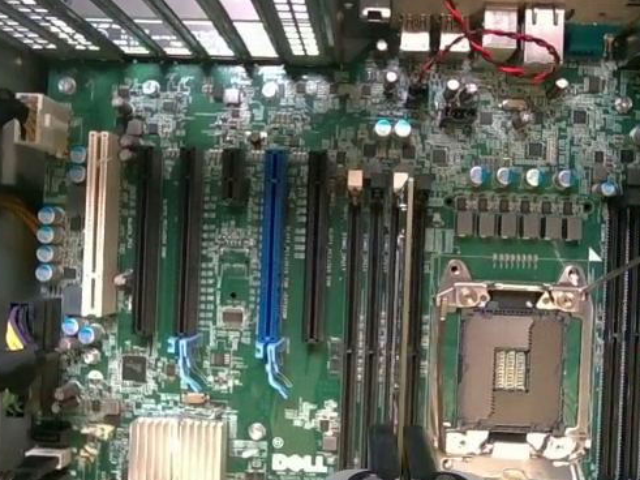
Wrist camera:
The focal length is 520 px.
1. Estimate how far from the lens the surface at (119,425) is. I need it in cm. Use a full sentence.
The estimated depth of the surface at (119,425) from the camera is 25.9 cm.
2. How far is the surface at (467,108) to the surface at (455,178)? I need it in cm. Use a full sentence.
Going straight from the surface at (467,108) to the surface at (455,178) covers 3.3 cm.
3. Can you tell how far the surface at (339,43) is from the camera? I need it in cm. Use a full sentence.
The camera sees the surface at (339,43) at a depth of 24.2 cm.
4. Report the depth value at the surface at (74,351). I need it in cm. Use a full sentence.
Along the camera's viewing axis, the surface at (74,351) is 26.0 cm out.
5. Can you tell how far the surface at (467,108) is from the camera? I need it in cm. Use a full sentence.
The depth of the surface at (467,108) is 23.6 cm.
